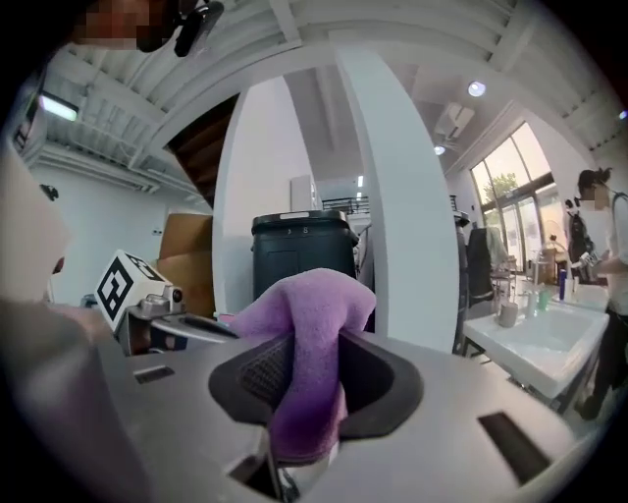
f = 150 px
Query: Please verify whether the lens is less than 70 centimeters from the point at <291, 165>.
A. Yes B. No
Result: B.
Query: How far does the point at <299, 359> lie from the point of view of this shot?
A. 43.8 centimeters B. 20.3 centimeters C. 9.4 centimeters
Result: C.
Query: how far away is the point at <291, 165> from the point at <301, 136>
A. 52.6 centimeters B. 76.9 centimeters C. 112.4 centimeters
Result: C.
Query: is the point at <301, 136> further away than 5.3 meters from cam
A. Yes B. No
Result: B.
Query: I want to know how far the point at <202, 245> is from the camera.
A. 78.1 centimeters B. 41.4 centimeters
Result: A.
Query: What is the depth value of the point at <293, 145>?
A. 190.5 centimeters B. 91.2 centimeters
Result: A.
